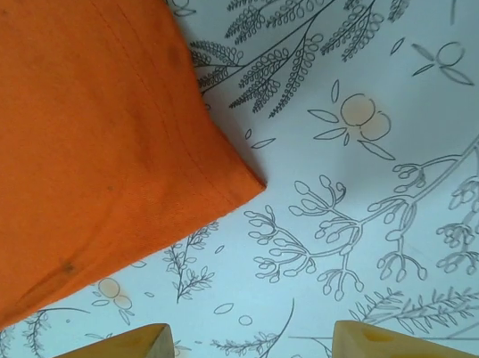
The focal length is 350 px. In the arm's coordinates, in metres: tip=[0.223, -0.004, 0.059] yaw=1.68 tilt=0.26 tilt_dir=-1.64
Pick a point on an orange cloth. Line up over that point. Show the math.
Orange cloth: at (96, 160)
Where the gripper would land: (282, 247)
Offset right in the image ≈ -0.076 m
Offset up in the image ≈ 0.032 m
Image right, in the arm's axes = (cos(yaw), sin(yaw)) = (cos(1.68), sin(1.68)) = (-0.109, 0.994)
Image up, in the arm's axes = (-sin(yaw), cos(yaw)) = (-0.994, -0.109)
Move = offset right × image right + offset up × image up = -0.076 × (-0.109, 0.994) + 0.032 × (-0.994, -0.109) = (-0.024, -0.079) m
Goal = tip + move = (0.223, -0.004) + (-0.024, -0.079) = (0.199, -0.083) m
Length of the move = √((-0.024)² + (-0.079)²) = 0.083 m
Already lined up (within 0.02 m)? 0.083 ≥ 0.02, so no
